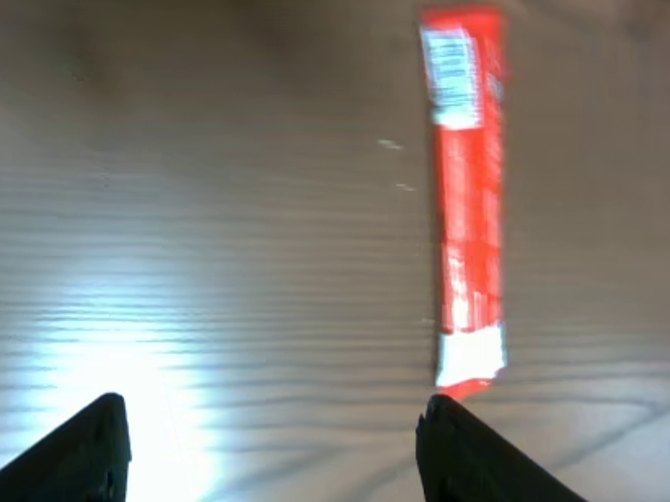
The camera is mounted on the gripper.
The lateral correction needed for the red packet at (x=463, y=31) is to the right.
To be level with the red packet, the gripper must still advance 0.14 m.
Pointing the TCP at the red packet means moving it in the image up.
